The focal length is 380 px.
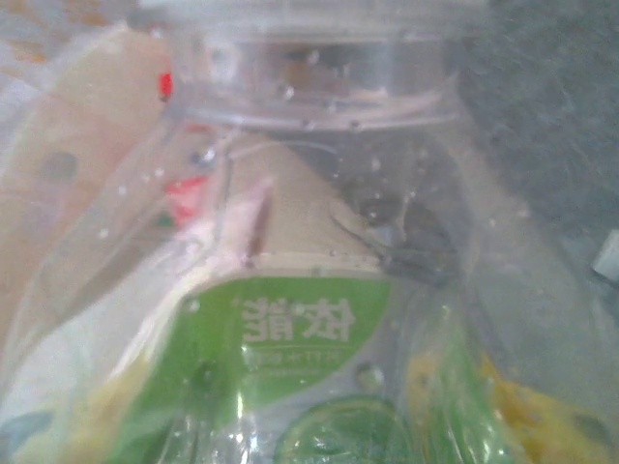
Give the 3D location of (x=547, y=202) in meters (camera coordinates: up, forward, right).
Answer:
(0.027, 0.378, 0.236)

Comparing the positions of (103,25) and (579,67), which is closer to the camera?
(579,67)

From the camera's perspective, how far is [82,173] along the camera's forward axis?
357 mm

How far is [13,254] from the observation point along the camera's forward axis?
0.315 metres

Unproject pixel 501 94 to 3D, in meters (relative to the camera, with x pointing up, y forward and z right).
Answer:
(0.154, 0.429, 0.215)

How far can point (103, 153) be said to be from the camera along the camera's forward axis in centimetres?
36.1

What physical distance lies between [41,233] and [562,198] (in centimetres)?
49.4

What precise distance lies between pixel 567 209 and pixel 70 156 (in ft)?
1.561

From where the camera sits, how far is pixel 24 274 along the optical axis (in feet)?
1.039

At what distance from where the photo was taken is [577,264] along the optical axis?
353 mm

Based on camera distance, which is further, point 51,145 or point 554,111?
point 554,111

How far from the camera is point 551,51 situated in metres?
0.414

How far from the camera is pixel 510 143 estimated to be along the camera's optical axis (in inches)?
16.18

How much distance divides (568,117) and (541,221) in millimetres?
116

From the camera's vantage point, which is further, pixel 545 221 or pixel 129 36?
pixel 545 221

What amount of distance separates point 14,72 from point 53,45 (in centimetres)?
11.2

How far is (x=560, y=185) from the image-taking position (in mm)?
377
